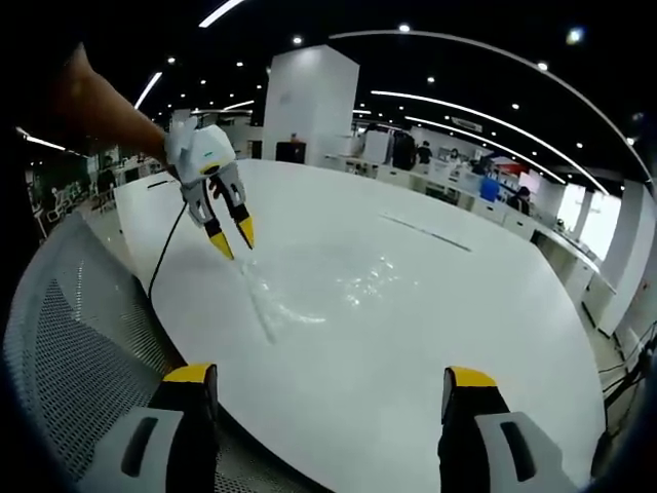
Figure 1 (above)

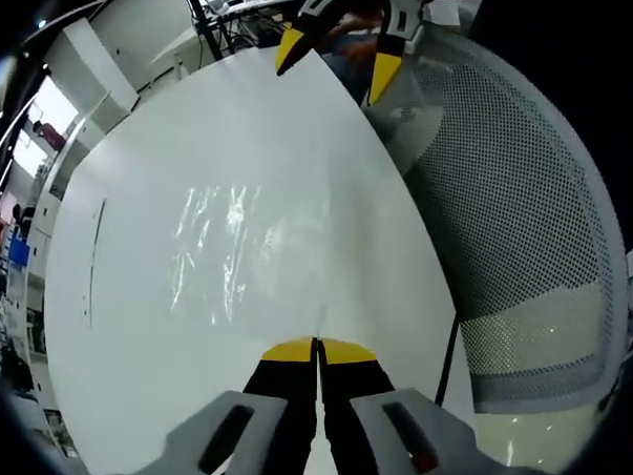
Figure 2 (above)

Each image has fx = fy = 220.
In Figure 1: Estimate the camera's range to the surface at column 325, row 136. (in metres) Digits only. 2.669
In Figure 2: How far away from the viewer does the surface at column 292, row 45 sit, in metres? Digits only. 0.133
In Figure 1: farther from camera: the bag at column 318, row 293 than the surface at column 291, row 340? Yes.
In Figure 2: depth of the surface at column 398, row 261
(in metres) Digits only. 0.209
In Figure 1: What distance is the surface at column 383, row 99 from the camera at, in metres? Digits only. 4.162
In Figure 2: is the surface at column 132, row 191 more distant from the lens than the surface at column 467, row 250 Yes.
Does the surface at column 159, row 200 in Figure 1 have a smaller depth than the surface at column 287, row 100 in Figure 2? No.
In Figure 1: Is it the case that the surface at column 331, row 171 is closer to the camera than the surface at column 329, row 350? No.
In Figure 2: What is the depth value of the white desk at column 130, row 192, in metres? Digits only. 0.325
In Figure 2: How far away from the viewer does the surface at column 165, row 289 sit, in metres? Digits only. 0.235
